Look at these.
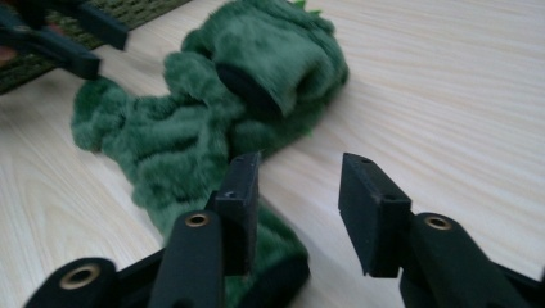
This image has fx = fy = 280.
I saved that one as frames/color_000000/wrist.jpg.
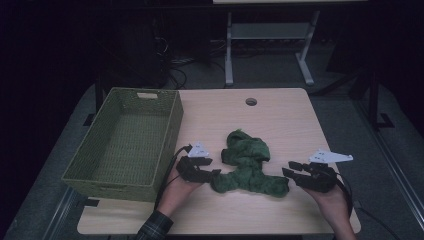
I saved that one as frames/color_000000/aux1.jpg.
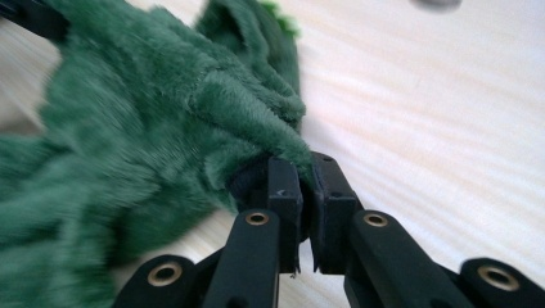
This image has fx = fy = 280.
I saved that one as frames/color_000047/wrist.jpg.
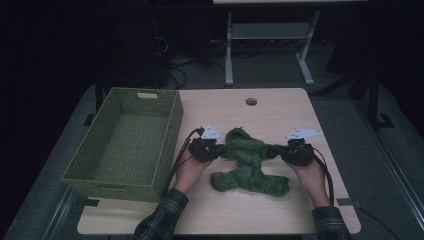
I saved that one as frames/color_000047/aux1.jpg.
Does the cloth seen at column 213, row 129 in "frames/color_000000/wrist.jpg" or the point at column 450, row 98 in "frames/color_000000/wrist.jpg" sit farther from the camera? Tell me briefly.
The point at column 450, row 98 in "frames/color_000000/wrist.jpg", by depth.

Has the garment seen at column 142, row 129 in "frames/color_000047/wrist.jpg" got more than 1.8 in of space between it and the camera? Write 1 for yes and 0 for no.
1

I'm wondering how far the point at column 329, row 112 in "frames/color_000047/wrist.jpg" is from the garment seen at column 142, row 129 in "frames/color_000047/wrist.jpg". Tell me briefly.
Roughly 4.9 in.

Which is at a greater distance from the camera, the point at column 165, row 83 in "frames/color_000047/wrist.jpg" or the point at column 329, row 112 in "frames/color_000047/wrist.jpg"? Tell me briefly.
The point at column 329, row 112 in "frames/color_000047/wrist.jpg" is deeper.

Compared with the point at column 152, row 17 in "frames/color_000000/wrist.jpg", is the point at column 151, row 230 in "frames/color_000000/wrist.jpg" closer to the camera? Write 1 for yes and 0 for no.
1

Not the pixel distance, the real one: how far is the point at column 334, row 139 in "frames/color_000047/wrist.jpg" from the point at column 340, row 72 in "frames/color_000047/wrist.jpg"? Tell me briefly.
About 2.5 in apart.

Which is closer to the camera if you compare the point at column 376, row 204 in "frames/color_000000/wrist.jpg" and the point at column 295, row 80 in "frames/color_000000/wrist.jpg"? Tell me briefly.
the point at column 376, row 204 in "frames/color_000000/wrist.jpg"

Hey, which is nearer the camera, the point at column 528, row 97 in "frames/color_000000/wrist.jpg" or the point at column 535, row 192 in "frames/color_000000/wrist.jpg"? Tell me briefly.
Going with the point at column 535, row 192 in "frames/color_000000/wrist.jpg".

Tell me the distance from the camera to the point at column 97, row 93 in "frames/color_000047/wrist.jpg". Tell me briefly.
Its depth is about 4.2 in.

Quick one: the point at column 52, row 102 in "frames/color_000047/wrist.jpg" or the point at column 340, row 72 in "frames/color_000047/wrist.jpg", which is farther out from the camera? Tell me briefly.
That would be the point at column 340, row 72 in "frames/color_000047/wrist.jpg".

